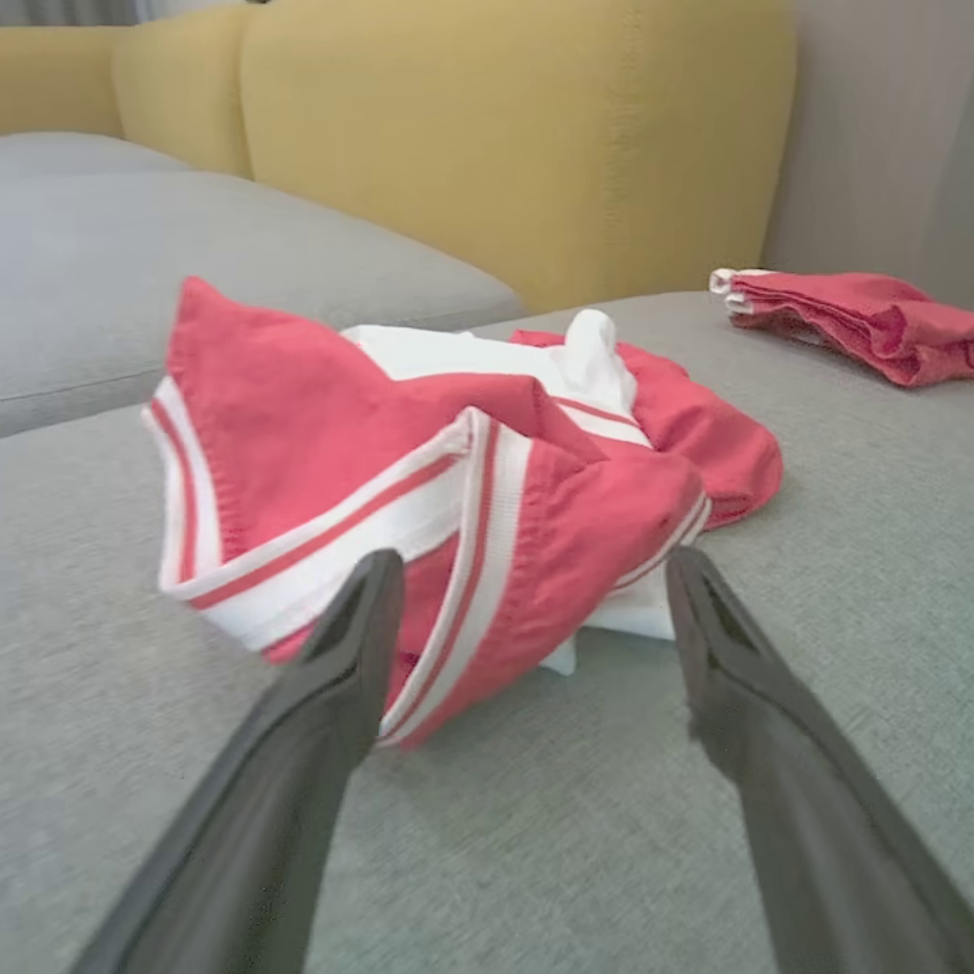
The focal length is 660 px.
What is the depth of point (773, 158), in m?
0.76
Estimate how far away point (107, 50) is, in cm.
203.9
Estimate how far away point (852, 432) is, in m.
0.35
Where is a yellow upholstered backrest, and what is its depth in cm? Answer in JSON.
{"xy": [545, 133], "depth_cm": 72.3}
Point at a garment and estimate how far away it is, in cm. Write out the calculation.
Position in the image: (334, 461)
Endpoints: (165, 466), (598, 604)
Size in pixels = √((598 - 165)² + (604 - 466)²) = 454 px
Actual size ≈ 12.3 cm
Distance = focal length × actual size / size in pixels = 660 × 12.3 / 454 = 17.9 cm
